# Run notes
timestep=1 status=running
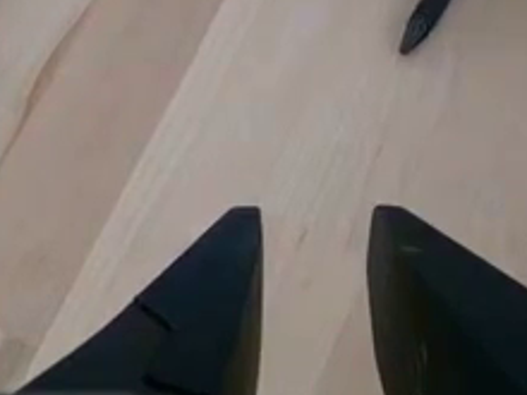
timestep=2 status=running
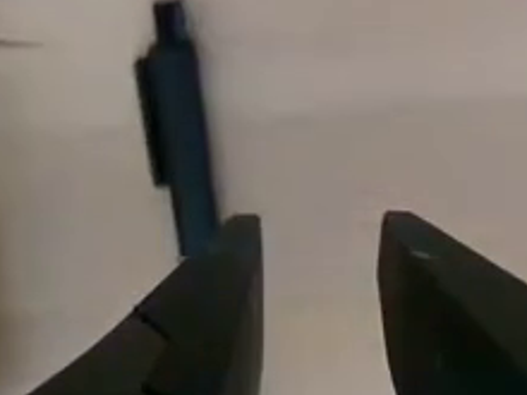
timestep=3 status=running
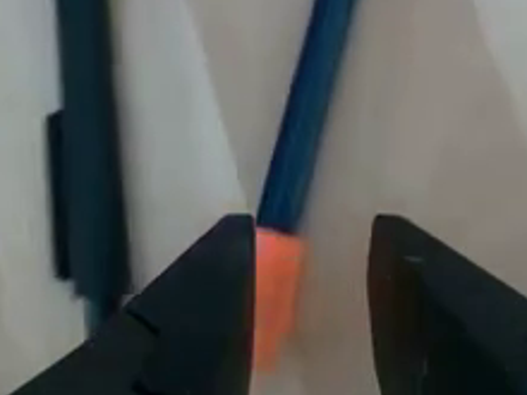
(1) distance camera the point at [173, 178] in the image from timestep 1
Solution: Estimated at 29 centimeters.
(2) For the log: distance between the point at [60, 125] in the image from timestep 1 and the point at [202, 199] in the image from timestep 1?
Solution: 6 centimeters or so.
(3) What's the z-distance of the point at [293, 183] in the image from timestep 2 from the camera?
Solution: Close to 18 centimeters.
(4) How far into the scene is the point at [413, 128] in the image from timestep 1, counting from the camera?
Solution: It's roughly 29 centimeters from the lens.
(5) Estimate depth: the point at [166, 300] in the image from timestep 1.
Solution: Estimated at 8 centimeters.
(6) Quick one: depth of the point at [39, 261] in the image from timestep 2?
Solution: The camera is 19 centimeters from the point at [39, 261] in the image from timestep 2.
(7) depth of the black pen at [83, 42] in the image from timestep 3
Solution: Looks like 14 centimeters.
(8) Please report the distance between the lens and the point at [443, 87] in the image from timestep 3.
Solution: 13 centimeters.
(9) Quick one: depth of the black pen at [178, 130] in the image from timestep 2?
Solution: Roughly 17 centimeters from the viewpoint.
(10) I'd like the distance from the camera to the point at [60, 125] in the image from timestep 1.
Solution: 30 centimeters, roughly.
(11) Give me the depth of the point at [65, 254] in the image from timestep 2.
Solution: Roughly 19 centimeters from the viewpoint.
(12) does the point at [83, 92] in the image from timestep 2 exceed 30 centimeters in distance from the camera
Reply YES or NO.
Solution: NO
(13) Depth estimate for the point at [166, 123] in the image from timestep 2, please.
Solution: Its depth is about 17 centimeters.
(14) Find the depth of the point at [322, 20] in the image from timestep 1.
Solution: It's 30 centimeters away.
